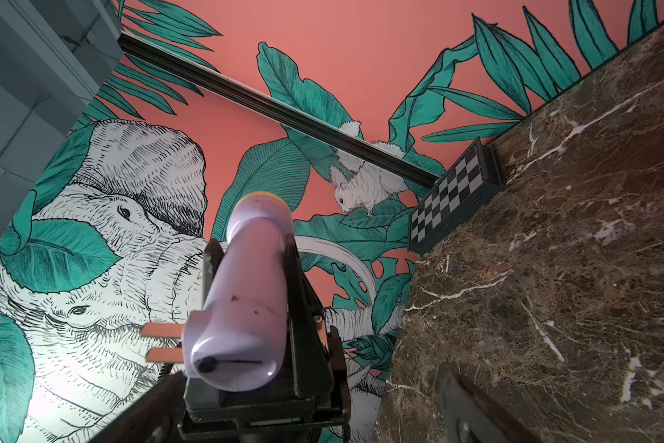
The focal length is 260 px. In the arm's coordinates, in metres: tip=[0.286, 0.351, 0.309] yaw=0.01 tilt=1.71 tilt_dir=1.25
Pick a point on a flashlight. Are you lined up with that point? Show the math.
Flashlight: pixel (249, 288)
Spot straight below the gripper: (312, 385)
Gap right in the image ~ 0.016 m (measured parallel to the ground, though from here the point appears left of the landing spot)
Gap up in the image ~ 0.017 m
Image right, in the arm's axes = (cos(yaw), sin(yaw)) = (cos(0.01), sin(0.01)) = (1.000, 0.010)
Image up, in the arm's axes = (-sin(yaw), cos(yaw)) = (-0.010, 1.000)
Move = gap right * image right + gap up * image up = 0.016 * (1.000, 0.010) + 0.017 * (-0.010, 1.000) = (0.016, 0.017) m
New position = tip + move = (0.286, 0.351) + (0.016, 0.017) = (0.302, 0.368) m
Distance to move = sqrt(0.016**2 + 0.017**2) = 0.023 m
Lined up (within 0.02 m)? 0.023 >= 0.02, so no
